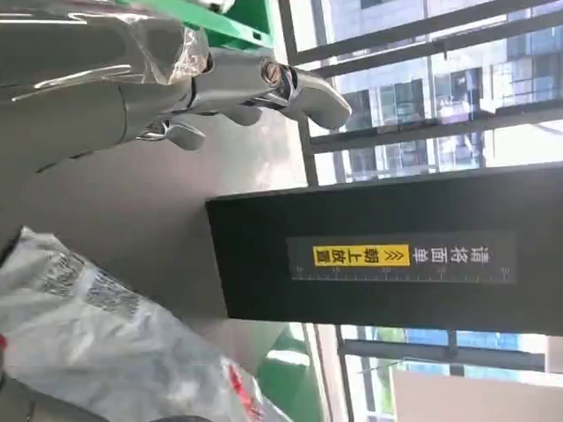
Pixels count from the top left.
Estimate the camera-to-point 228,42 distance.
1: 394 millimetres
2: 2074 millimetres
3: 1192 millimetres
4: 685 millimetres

1

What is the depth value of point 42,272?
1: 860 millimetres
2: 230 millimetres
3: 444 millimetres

2

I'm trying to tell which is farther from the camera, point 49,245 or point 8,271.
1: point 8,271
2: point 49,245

2

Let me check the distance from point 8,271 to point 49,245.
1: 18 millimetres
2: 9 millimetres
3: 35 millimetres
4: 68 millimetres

3

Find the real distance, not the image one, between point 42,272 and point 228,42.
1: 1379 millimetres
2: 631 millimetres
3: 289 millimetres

3

